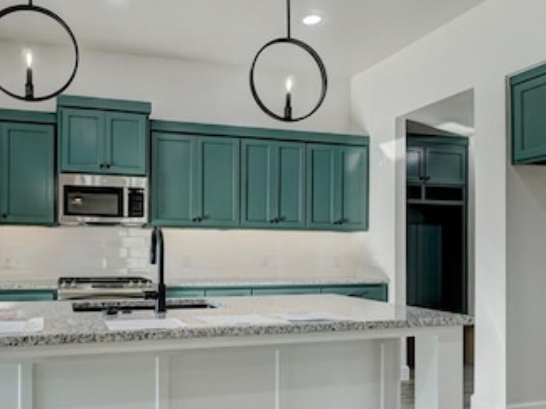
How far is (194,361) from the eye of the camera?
2.15 m

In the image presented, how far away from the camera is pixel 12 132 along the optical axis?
4.03 m

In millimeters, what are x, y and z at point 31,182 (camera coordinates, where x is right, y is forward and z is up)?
(-2047, 4054, 192)

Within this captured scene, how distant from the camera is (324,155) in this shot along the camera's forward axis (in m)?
5.34

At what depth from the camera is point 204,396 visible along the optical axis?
2.17 meters

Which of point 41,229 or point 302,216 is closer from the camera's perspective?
point 41,229

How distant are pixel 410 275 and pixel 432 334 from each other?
3781 mm

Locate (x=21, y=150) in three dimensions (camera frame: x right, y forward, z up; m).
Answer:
(-2.12, 4.04, 0.46)

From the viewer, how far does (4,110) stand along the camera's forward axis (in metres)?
4.02

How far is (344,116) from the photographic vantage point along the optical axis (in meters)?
5.81

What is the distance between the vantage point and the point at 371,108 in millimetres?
5540

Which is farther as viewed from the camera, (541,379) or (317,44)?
(317,44)

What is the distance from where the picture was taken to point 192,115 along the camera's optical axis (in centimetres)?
509

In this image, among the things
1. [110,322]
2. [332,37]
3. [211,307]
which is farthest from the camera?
[332,37]

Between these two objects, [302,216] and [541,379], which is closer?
[541,379]

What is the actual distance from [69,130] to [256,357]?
2807 mm

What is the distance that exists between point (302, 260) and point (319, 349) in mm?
3091

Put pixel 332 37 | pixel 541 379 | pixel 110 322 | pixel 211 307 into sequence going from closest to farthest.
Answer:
pixel 110 322, pixel 211 307, pixel 541 379, pixel 332 37

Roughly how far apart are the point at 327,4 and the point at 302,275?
262 cm

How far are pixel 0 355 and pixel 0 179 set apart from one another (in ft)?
9.41

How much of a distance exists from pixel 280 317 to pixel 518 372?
2.51m

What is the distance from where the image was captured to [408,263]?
598cm

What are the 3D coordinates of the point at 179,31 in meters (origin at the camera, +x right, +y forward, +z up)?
(-0.82, 4.41, 1.46)
